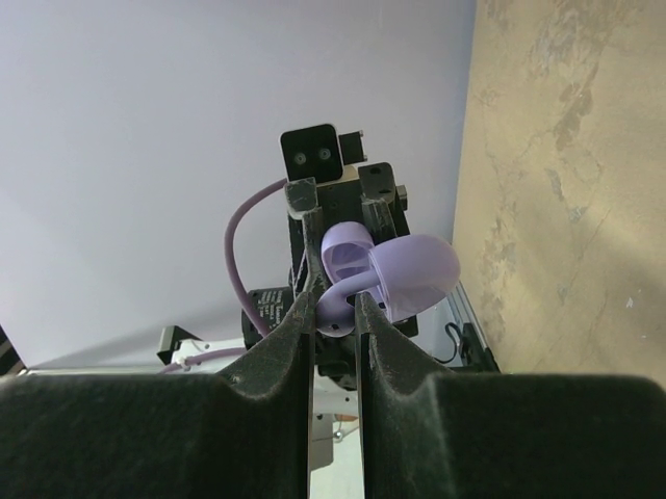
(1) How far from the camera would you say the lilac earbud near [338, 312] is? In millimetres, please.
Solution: 147
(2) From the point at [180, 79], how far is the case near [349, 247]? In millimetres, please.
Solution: 577
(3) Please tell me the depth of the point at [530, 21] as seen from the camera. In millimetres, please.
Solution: 381
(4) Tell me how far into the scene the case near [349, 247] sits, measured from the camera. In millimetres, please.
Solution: 156
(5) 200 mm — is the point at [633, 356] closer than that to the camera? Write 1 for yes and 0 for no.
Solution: 0
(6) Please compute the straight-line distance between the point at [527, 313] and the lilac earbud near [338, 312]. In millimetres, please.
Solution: 338
